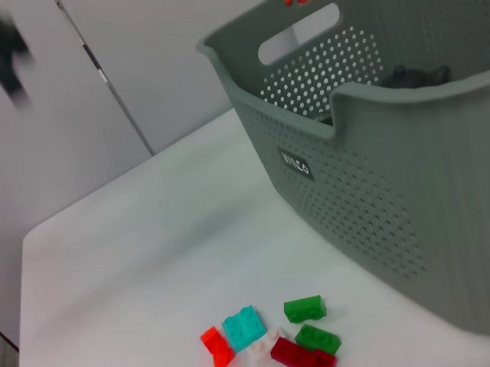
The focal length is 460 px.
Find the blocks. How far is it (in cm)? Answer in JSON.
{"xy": [305, 310], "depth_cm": 38.2}
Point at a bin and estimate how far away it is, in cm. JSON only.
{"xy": [367, 192], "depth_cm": 29.8}
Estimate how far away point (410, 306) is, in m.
0.358
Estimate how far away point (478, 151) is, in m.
0.216
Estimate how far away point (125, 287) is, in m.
0.531
